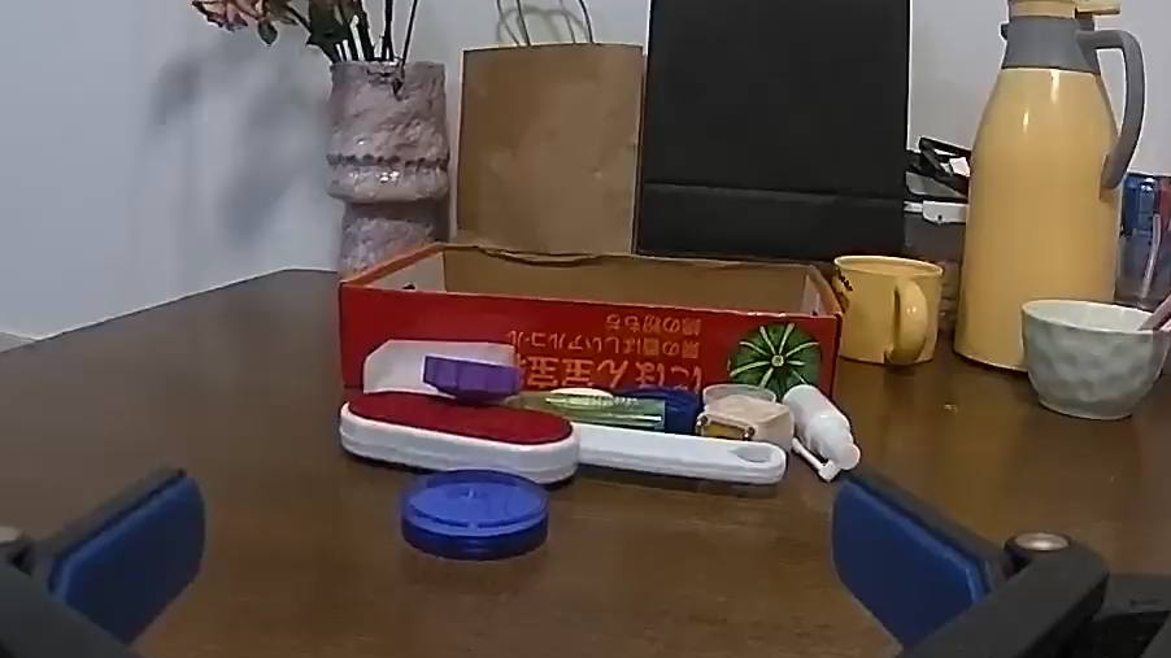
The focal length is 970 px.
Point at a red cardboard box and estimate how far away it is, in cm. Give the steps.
Pixel: (601, 319)
Opposite edges: (340, 316), (837, 319)
Span in the image = √((837 - 340)² + (319 - 316)²) = 497 px
Real span ≈ 32.0 cm
Distance = focal length × real span / span in the image = 970 × 32.0 / 497 = 62.5 cm
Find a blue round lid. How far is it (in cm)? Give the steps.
Pixel: (465, 513)
Opposite edges: (401, 514), (547, 514)
Span in the image = 547 - 401 = 146 px
Real span ≈ 6.3 cm
Distance = focal length × real span / span in the image = 970 × 6.3 / 146 = 41.9 cm
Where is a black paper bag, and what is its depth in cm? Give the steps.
Pixel: (775, 96)
Opposite edges: (647, 69), (908, 80)
Span in the image = √((908 - 647)² + (80 - 69)²) = 261 px
Real span ≈ 24.7 cm
Distance = focal length × real span / span in the image = 970 × 24.7 / 261 = 91.8 cm
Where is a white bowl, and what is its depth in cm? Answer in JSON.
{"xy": [1092, 360], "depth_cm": 56.5}
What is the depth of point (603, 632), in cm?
33.5
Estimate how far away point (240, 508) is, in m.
0.432
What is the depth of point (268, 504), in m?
0.442
